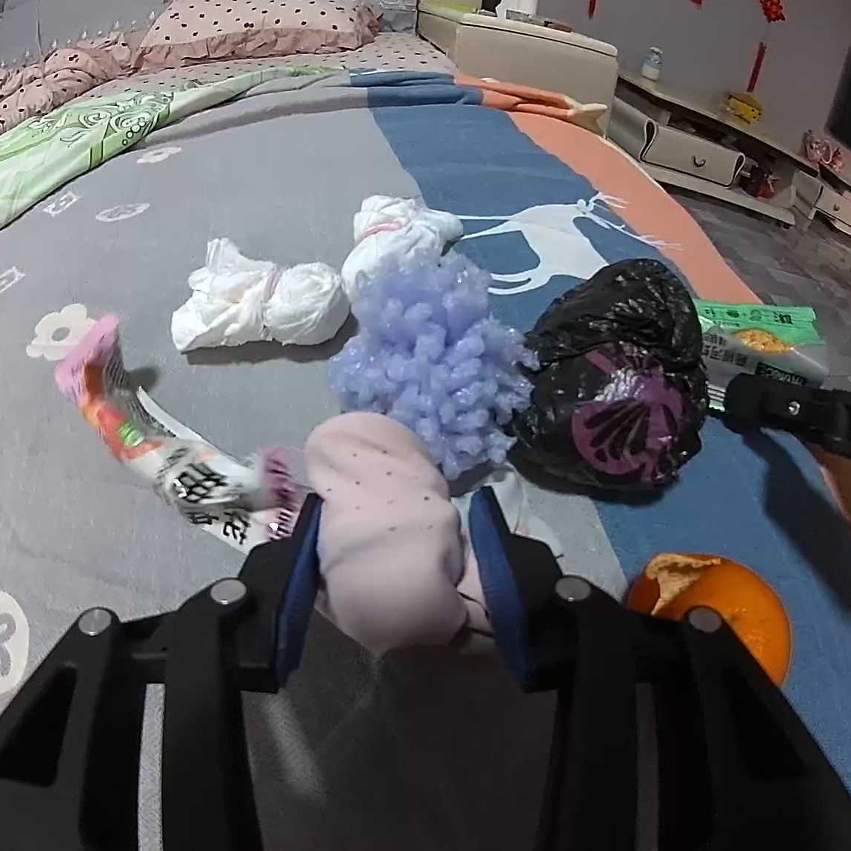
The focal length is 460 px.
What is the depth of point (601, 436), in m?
0.12
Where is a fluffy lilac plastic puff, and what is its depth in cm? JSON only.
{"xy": [428, 358], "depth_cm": 12.4}
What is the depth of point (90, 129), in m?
0.42
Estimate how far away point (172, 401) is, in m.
0.17
